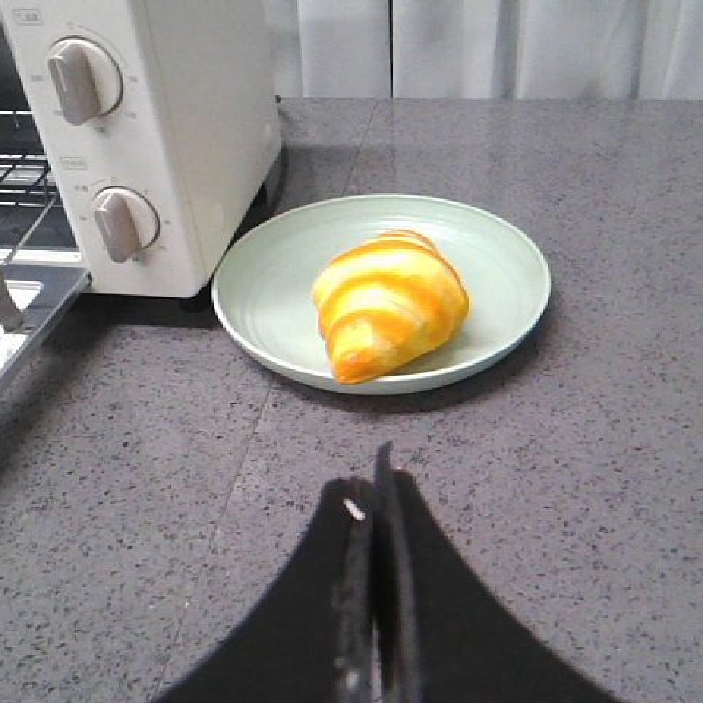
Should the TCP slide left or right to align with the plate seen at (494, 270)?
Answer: right
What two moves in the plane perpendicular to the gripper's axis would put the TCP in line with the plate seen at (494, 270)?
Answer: right 8.0 cm, then down 4.9 cm
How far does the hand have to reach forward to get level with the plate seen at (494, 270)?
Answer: 33.6 cm
